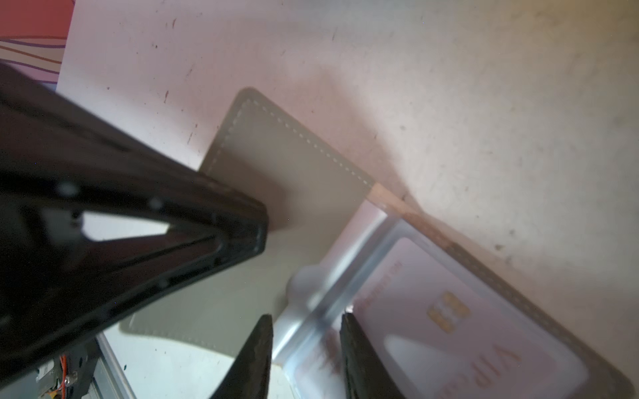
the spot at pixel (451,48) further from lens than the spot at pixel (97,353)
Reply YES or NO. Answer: NO
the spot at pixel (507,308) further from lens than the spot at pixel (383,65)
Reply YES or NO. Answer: NO
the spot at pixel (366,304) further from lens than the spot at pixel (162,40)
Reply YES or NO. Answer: NO
